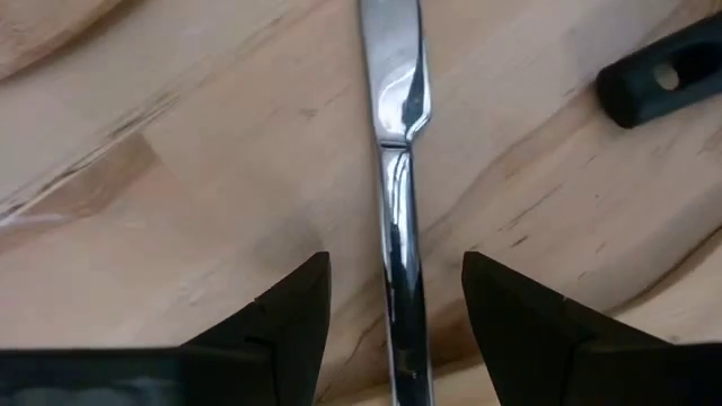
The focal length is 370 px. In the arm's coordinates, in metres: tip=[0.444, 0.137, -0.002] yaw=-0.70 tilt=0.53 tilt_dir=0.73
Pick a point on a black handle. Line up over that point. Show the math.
Black handle: pixel (660, 74)
Going straight down, the gripper lands at: (403, 264)
Gap right in the picture ≈ 0.072 m
Gap up in the picture ≈ 0.054 m
Picture right, in the arm's axes = (cos(yaw), sin(yaw)) = (cos(-0.70), sin(-0.70)) = (0.765, -0.644)
Picture up, in the arm's axes = (-sin(yaw), cos(yaw)) = (0.644, 0.765)
Move = gap right × picture right + gap up × picture up = 0.072 × (0.765, -0.644) + 0.054 × (0.644, 0.765) = (0.090, -0.005) m
Goal = tip + move = (0.444, 0.137) + (0.090, -0.005) = (0.534, 0.132) m
Distance to move = √(0.090² + (-0.005)²) = 0.090 m
Lined up before moving (within 0.02 m)? 0.090 ≥ 0.02, so no
